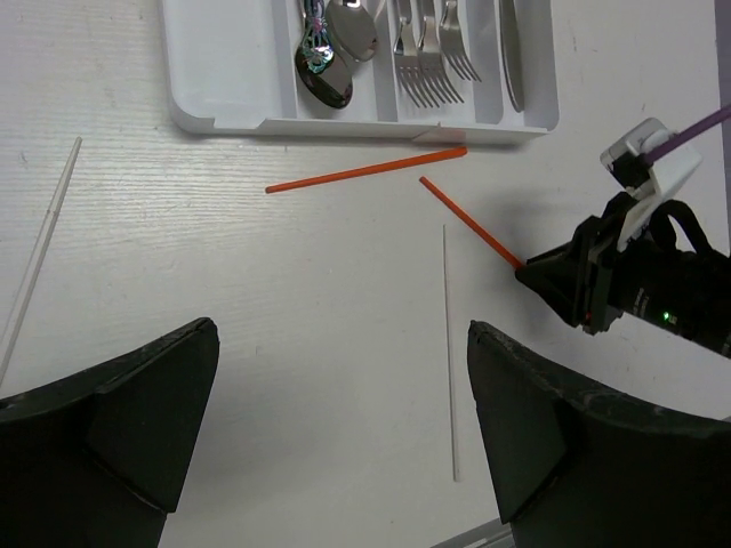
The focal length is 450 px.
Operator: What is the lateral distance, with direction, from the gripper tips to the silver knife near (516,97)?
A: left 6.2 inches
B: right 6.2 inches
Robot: B
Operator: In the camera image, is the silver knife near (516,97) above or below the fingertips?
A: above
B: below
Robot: A
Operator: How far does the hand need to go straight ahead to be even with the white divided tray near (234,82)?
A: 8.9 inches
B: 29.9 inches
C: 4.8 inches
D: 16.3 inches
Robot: A
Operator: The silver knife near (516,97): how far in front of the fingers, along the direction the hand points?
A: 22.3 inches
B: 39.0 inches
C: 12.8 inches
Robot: C
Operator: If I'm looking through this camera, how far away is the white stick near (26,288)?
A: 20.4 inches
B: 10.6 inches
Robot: B
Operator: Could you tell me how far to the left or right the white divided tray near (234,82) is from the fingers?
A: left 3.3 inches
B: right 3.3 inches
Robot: A
